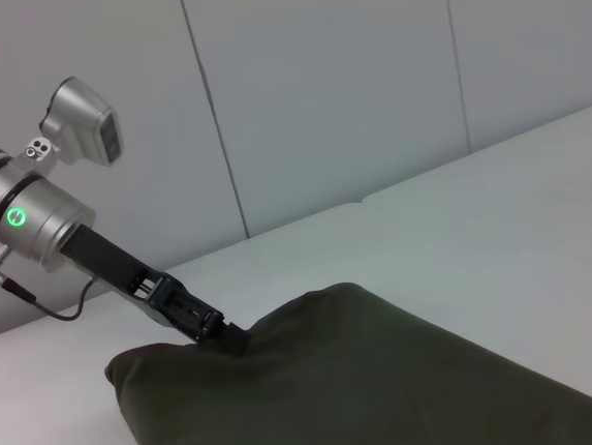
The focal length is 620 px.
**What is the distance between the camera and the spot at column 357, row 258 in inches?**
26.6 inches

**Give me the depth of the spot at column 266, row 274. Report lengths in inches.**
27.6 inches

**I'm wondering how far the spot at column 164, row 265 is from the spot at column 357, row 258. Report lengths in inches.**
11.0 inches

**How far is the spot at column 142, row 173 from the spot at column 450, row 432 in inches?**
21.1 inches

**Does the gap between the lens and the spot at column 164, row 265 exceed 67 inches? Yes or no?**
no

